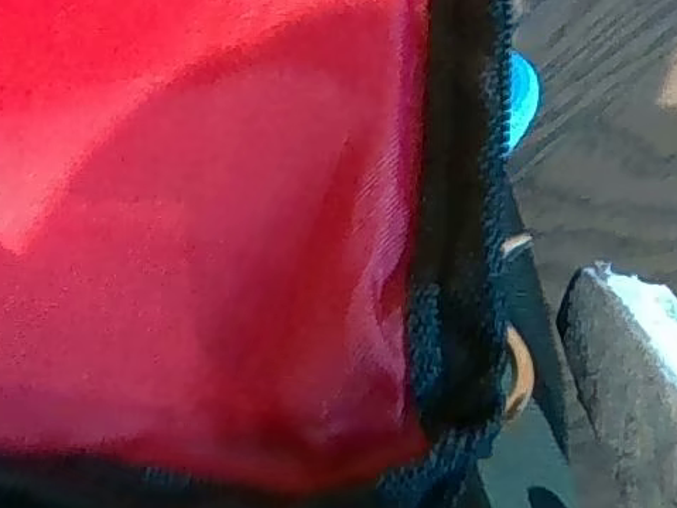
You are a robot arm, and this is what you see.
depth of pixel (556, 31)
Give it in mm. It's roughly 229 mm from the lens.
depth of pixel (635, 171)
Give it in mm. It's roughly 246 mm from the lens.
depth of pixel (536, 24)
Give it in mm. It's roughly 229 mm from the lens.
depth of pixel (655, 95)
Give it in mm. It's roughly 236 mm from the lens.
